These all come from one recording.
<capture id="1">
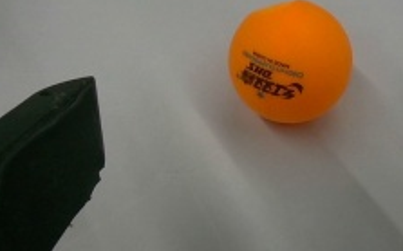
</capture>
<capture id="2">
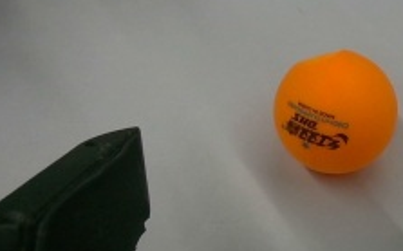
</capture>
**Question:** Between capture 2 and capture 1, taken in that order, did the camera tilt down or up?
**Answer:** Down.

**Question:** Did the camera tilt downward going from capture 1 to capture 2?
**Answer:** No.

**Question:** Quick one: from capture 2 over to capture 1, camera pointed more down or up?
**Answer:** Down.

